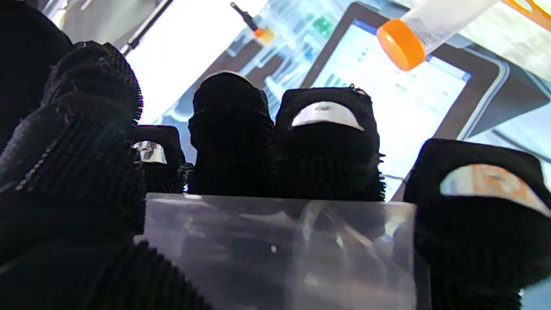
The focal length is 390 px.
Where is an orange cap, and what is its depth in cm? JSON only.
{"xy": [398, 41], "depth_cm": 24.4}
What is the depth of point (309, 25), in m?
1.002
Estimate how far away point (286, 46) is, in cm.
101.9
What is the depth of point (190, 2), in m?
1.366
